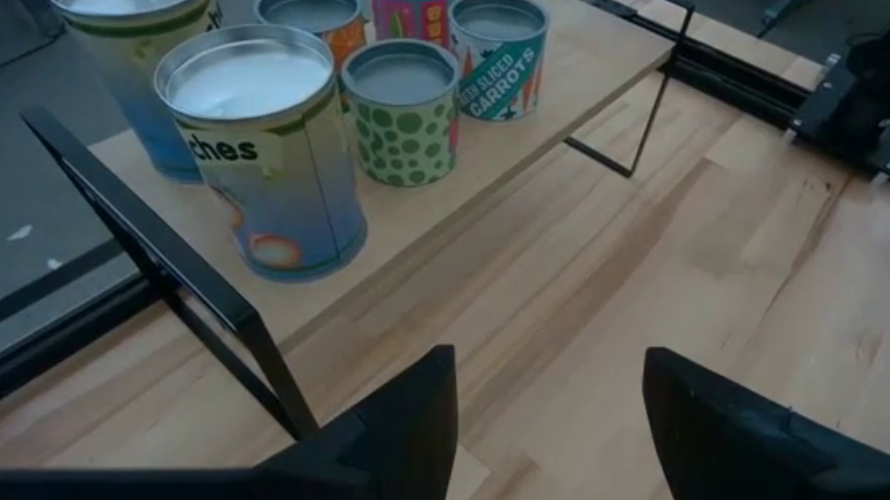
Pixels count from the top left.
Q1. Hey, can you tell me whether the gripper is to the left of the orange can at (320,12)?
A1. no

Q2. Straight-line distance from the fingertips of the gripper to the green-dotted can at (402,75): greater than 0.1 meters?
A2. yes

Q3. Should the gripper move down or up in the image to stay away from the orange can at (320,12)?
A3. down

